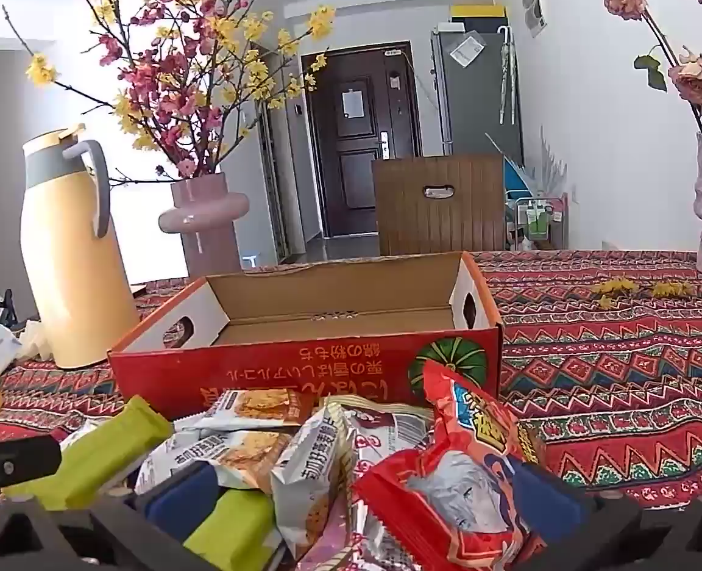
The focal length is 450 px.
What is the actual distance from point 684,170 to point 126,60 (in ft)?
3.86

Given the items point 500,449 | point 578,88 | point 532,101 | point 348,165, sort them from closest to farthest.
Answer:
point 500,449, point 578,88, point 532,101, point 348,165

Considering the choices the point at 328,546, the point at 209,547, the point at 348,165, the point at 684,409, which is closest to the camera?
the point at 209,547

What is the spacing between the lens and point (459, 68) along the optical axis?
286.6 centimetres

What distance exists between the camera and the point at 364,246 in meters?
4.41

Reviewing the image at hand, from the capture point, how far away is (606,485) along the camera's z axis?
0.23m

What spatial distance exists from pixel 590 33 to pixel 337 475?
1787mm

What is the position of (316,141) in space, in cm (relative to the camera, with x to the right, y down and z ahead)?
(-38.2, -160.3, 484.2)

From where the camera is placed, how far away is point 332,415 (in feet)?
0.80

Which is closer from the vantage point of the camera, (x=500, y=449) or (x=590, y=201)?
(x=500, y=449)

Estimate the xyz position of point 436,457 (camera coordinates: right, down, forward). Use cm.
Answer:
(4.1, 8.2, 20.5)

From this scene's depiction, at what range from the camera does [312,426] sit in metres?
0.23

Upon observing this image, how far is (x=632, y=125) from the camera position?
1158 millimetres

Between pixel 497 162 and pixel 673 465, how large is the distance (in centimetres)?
114.0

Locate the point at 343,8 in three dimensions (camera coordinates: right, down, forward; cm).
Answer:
(-10.4, -294.0, 414.2)

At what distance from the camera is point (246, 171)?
3315mm

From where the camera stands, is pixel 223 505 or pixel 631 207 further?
pixel 631 207

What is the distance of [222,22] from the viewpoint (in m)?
0.48

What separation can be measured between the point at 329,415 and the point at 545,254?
63.8 centimetres

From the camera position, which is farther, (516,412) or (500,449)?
(516,412)

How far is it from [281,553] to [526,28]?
289.9cm

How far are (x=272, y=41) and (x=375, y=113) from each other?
1372mm

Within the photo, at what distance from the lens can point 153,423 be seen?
0.32 meters
